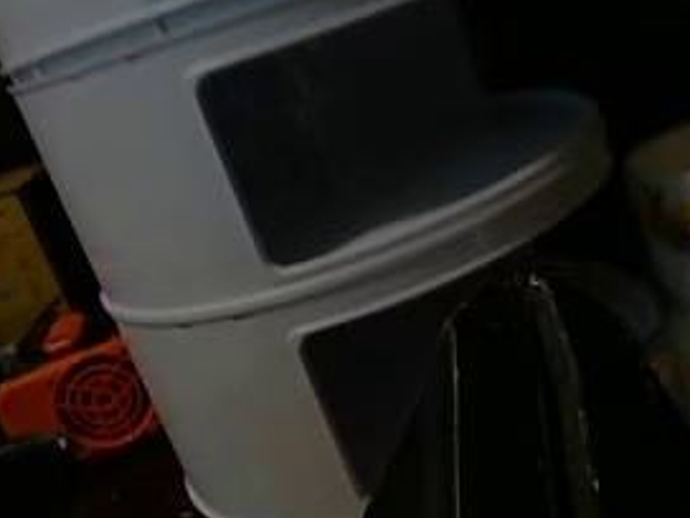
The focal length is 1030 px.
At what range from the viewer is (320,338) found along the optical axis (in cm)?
38.1

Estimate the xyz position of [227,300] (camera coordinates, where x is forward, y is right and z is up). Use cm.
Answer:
(37.6, -4.2, -1.4)

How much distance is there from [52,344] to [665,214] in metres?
0.34

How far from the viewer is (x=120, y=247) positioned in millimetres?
398

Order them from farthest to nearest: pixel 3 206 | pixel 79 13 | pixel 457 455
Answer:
pixel 3 206
pixel 79 13
pixel 457 455

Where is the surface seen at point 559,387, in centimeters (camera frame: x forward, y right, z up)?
(8.2, 1.7, -1.0)

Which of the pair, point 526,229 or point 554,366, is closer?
point 554,366

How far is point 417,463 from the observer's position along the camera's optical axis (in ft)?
0.26

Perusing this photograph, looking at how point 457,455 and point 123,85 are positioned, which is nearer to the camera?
point 457,455

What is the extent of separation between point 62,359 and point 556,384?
1.732 ft

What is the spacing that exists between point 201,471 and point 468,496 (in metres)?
0.37

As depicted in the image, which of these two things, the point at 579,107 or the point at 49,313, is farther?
the point at 49,313

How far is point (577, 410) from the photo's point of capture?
0.08 meters

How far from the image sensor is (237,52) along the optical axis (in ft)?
1.14

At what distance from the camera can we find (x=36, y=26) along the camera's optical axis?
0.37m

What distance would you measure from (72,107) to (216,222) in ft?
0.23

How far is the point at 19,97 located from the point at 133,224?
0.07 meters

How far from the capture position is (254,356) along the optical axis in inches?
15.06

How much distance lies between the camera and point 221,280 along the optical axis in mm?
376

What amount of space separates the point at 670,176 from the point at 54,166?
0.26 m

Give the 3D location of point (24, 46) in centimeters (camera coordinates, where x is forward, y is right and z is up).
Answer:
(38.1, -11.7, 7.9)

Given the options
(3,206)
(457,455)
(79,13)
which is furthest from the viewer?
(3,206)

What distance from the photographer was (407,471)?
8.0cm
